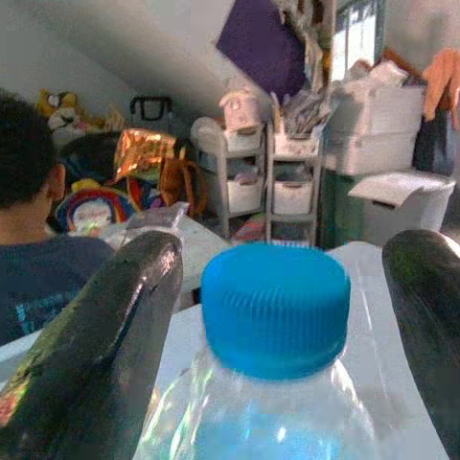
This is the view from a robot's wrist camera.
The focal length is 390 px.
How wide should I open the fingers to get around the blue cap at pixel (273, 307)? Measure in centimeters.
2.9 centimeters
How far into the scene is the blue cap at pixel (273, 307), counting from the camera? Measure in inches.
2.7 inches
